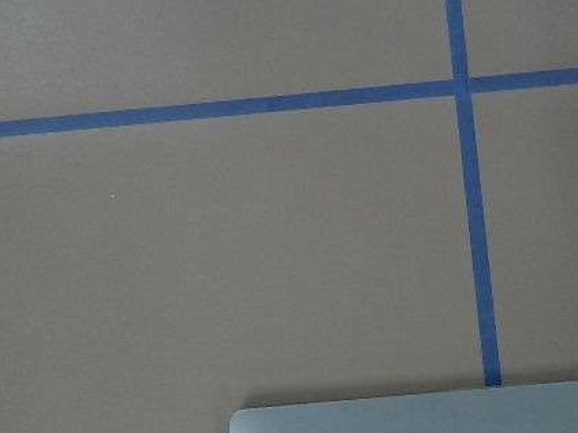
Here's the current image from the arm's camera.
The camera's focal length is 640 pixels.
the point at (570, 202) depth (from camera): 367 mm.
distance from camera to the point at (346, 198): 383 mm.
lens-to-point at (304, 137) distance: 390 mm.
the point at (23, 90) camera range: 414 mm.
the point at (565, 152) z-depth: 370 mm.
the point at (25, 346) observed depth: 397 mm.
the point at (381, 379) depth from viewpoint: 370 mm.
